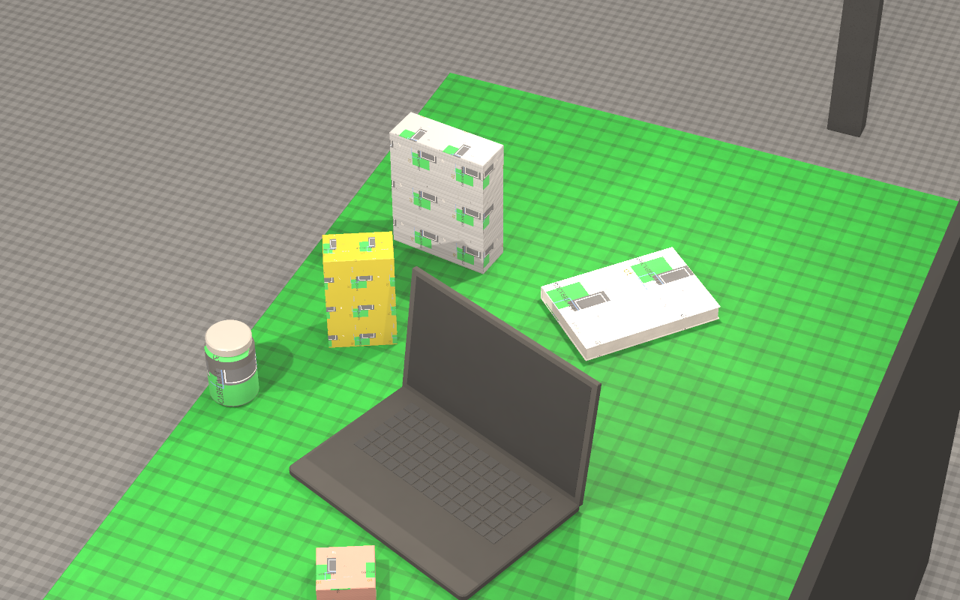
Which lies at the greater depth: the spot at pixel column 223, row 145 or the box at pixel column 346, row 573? the spot at pixel column 223, row 145
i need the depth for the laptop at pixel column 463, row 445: 2.85 metres
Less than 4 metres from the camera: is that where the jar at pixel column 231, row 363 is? yes
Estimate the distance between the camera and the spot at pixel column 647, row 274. 3.10 metres
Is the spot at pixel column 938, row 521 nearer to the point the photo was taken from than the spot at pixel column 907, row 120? yes
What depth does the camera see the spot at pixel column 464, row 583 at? 2.67 metres
